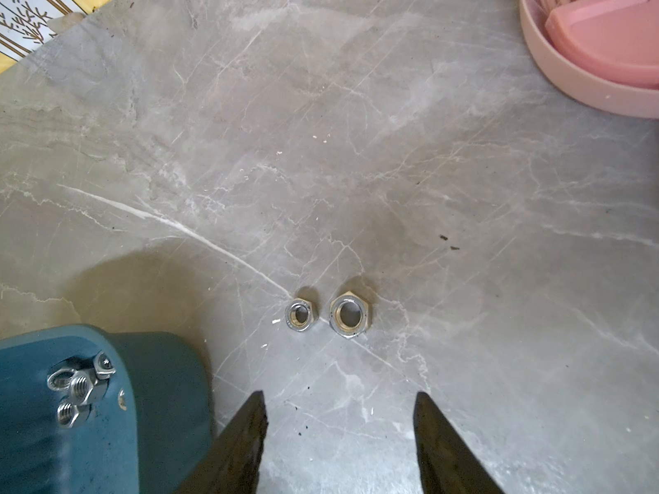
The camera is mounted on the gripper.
Along the gripper's pointing direction, the small nut at column 72, row 414 lies ahead of the fingertips by 7.6 centimetres.
The lateral and vertical move bringing the gripper in line with the small nut at column 72, row 414 is 20.4 centimetres to the left and 11.8 centimetres down.
